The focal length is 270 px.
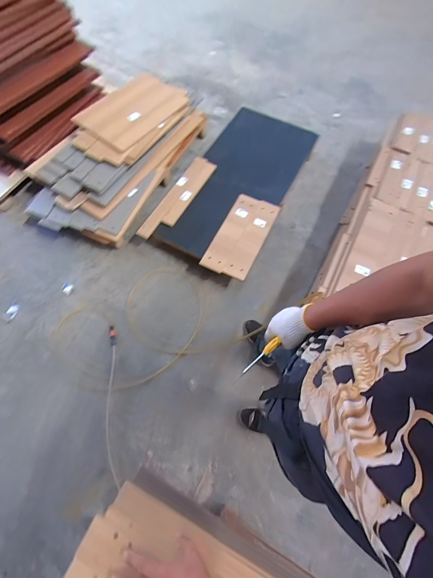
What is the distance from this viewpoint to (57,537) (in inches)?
41.88

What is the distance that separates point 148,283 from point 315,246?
0.986 m

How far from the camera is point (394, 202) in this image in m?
1.386

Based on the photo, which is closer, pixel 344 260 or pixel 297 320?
pixel 297 320

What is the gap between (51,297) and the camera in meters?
1.461

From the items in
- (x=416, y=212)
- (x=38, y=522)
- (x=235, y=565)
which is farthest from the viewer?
(x=416, y=212)

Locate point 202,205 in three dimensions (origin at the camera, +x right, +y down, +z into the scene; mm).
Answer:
(-80, -491, 1614)

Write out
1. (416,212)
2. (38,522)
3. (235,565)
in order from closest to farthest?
(235,565)
(38,522)
(416,212)

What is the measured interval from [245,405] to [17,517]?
3.319 feet

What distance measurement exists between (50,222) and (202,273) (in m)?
0.831

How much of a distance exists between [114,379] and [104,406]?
0.120 metres

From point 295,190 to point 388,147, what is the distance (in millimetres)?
551

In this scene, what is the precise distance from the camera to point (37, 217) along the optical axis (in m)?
1.445

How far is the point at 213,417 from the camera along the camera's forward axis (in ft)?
4.090

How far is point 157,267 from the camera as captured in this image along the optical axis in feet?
5.249

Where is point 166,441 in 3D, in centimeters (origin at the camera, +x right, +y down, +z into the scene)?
(-21.9, 67.5, 121.5)

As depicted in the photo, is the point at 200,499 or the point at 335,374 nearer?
the point at 335,374

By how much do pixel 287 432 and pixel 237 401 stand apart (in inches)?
32.14

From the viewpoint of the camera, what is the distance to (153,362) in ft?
4.375

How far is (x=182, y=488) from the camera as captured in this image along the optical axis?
3.674ft

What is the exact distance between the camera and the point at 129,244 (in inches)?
61.00

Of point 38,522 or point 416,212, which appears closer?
point 38,522

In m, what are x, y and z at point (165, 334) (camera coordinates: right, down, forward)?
(-0.258, 0.233, 1.397)
